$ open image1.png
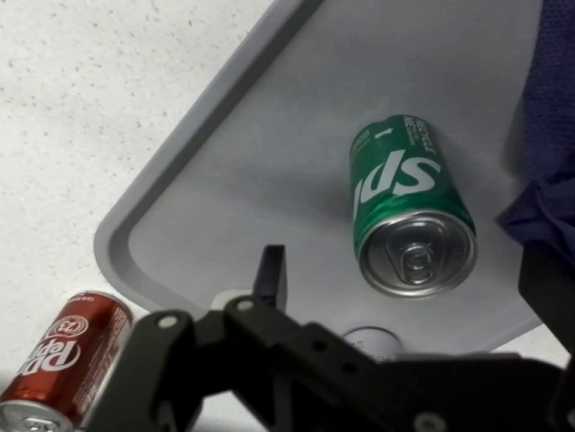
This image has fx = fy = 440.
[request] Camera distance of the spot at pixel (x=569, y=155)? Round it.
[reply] 24 centimetres.
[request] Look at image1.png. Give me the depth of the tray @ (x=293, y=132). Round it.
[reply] 28 centimetres.
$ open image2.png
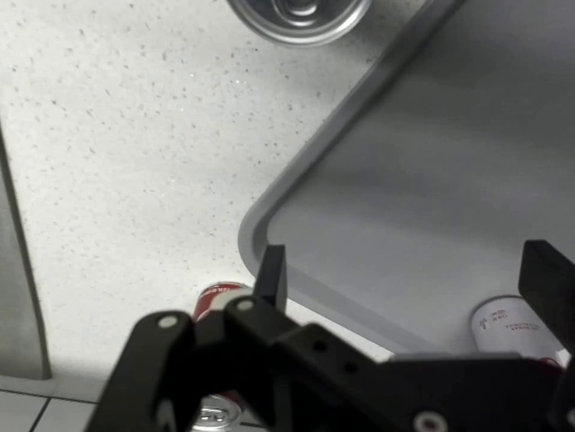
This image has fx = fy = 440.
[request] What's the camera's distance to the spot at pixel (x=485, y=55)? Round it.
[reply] 24 centimetres.
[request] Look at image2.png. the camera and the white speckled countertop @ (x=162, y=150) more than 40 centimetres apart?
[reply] No.
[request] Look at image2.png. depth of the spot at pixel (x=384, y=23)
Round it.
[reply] 24 centimetres.
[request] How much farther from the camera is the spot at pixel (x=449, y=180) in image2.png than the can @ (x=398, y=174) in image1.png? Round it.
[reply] 9 centimetres.
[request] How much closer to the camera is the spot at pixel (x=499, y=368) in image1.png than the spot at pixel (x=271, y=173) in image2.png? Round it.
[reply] 22 centimetres.
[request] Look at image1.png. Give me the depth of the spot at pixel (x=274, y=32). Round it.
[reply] 23 centimetres.
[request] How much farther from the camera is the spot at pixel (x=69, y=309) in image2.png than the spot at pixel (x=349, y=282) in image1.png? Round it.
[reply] 7 centimetres.
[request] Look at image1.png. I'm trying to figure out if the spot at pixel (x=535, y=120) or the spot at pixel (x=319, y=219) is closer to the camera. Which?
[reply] The spot at pixel (x=535, y=120).
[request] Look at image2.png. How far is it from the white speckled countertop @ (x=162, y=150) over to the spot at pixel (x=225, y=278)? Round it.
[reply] 13 centimetres.
